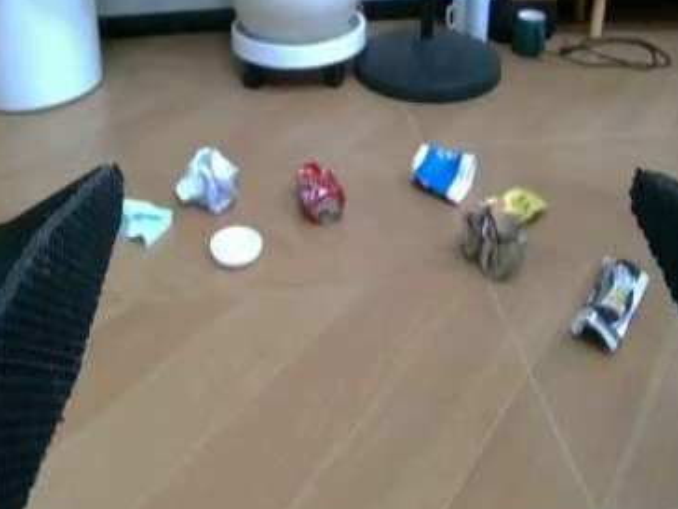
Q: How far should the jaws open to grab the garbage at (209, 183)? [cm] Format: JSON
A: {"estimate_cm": 11.3}
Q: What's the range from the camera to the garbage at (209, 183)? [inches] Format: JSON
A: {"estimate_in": 46.0}
